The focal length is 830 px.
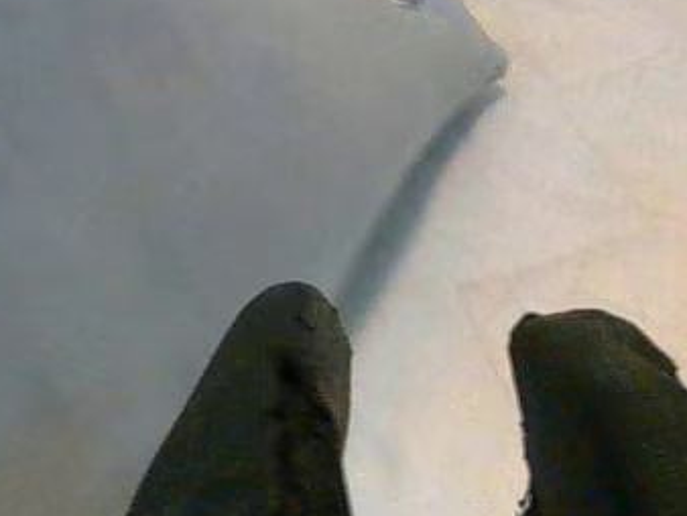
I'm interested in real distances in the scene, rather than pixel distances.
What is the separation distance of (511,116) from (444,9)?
75 millimetres

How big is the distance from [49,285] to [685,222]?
0.749 feet

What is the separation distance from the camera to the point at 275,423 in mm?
71

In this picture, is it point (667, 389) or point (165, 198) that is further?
point (165, 198)

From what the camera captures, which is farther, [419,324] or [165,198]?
[419,324]

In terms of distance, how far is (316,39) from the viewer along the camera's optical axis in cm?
23.7

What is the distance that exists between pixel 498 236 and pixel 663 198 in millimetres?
64

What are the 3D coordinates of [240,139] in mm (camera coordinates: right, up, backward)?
(-25, 29, -205)

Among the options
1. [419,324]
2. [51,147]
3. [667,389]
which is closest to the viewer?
[667,389]

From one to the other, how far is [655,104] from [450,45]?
0.11 meters

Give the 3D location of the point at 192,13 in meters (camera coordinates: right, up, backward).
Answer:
(-0.037, 0.059, -0.201)

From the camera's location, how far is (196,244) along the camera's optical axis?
18.5 cm

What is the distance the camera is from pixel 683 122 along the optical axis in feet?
1.10

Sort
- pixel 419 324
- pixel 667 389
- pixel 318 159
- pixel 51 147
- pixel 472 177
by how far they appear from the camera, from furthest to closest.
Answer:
pixel 472 177, pixel 419 324, pixel 318 159, pixel 51 147, pixel 667 389

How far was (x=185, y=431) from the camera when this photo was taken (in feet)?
0.24

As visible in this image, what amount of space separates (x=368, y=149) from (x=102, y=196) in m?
0.10

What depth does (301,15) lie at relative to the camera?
0.772 ft

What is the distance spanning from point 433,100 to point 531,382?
0.650 feet

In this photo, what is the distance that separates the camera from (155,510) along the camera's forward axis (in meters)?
0.07

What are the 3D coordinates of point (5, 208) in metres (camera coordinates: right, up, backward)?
(-0.061, 0.009, -0.152)

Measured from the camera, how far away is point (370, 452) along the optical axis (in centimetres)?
24.3

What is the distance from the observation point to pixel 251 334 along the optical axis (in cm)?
8.5
